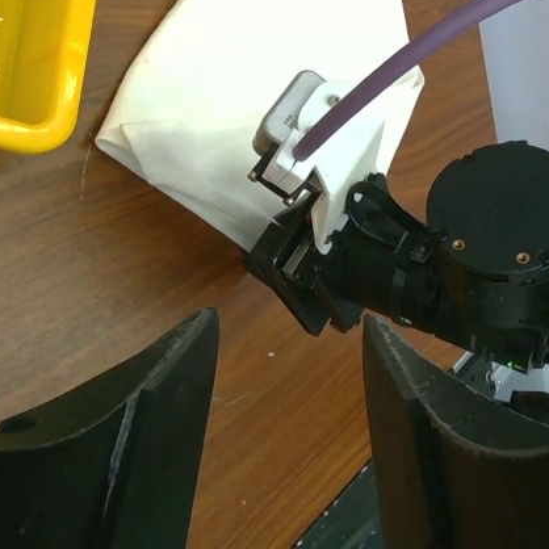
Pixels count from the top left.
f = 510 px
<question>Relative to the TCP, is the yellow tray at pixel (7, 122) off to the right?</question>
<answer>no</answer>
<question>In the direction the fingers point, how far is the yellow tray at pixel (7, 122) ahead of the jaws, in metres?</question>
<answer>about 0.093 m</answer>
